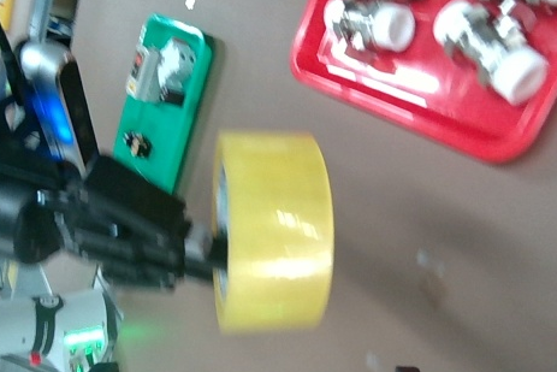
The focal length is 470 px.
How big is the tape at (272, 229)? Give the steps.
Physical span ≈ 12.8 cm
Opposite edges: (273, 133), (273, 330)
Span in the image = 330 - 133 = 197 px
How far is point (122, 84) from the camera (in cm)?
107.6
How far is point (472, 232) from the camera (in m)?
0.429
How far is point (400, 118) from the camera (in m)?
0.473
